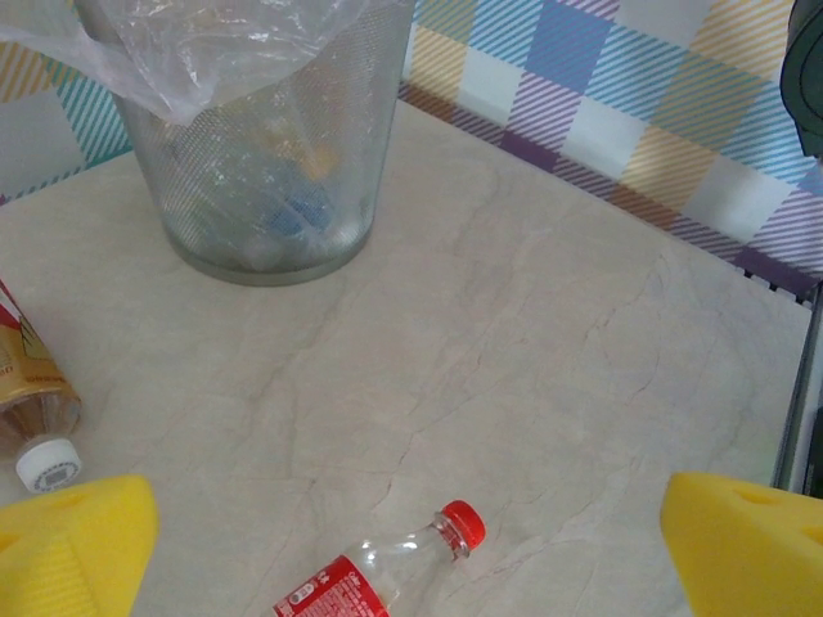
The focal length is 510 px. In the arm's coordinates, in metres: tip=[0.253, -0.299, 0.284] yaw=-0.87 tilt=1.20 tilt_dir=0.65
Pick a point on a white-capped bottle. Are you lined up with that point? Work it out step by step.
White-capped bottle: at (32, 405)
Where the gripper would land if lowered straight down: below the picture
Gap right in the picture ≈ -0.212 m
Gap up in the picture ≈ 0.135 m
Picture right, in the arm's axes = (cos(yaw), sin(yaw)) = (cos(-0.87), sin(-0.87)) = (0.645, -0.764)
Picture up, in the arm's axes = (-sin(yaw), cos(yaw)) = (0.764, 0.645)
Move = gap right · picture right + gap up · picture up = -0.212 · (0.645, -0.764) + 0.135 · (0.764, 0.645) = (-0.034, 0.249) m
Target = tip + move = (0.253, -0.299) + (-0.034, 0.249) = (0.219, -0.050) m
Distance to move = √((-0.034)² + 0.249²) = 0.251 m
Lined up (within 0.02 m)? 0.251 ≥ 0.02, so no
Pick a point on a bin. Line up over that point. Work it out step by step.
Bin: at (347, 193)
Where the gripper would land if lowered straight down: below the picture
Gap right in the picture ≈ -0.027 m
Gap up in the picture ≈ 0.321 m
Picture right, in the arm's axes = (cos(yaw), sin(yaw)) = (cos(-0.87), sin(-0.87)) = (0.645, -0.764)
Picture up, in the arm's axes = (-sin(yaw), cos(yaw)) = (0.764, 0.645)
Move = gap right · picture right + gap up · picture up = -0.027 · (0.645, -0.764) + 0.321 · (0.764, 0.645) = (0.228, 0.228) m
Target = tip + move = (0.253, -0.299) + (0.228, 0.228) = (0.481, -0.071) m
Distance to move = √(0.228² + 0.228²) = 0.322 m
Lined up before the move (within 0.02 m)? 0.322 ≥ 0.02, so no
